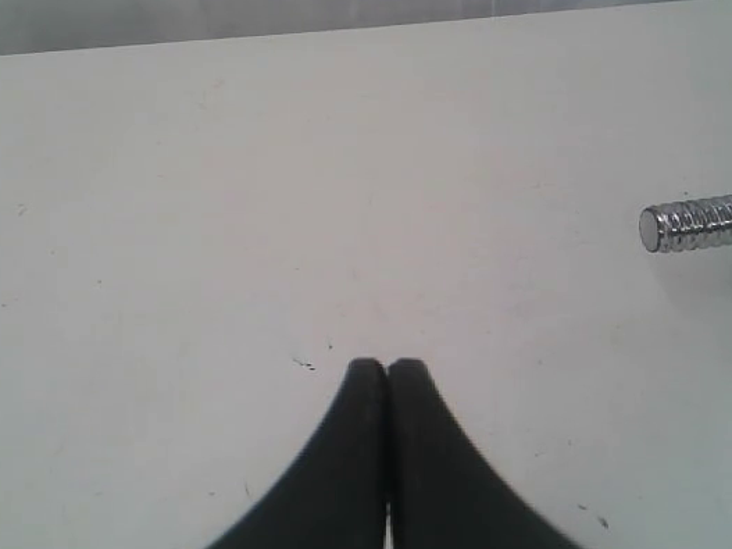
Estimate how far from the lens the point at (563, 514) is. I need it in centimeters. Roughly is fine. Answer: 27 centimeters.
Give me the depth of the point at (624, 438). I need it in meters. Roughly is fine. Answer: 0.29 meters.
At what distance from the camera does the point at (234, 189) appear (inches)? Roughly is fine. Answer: 19 inches.
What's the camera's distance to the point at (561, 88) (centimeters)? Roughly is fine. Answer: 55 centimeters.
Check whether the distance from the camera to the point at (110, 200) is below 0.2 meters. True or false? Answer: False.
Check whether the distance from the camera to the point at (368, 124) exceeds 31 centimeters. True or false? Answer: True.
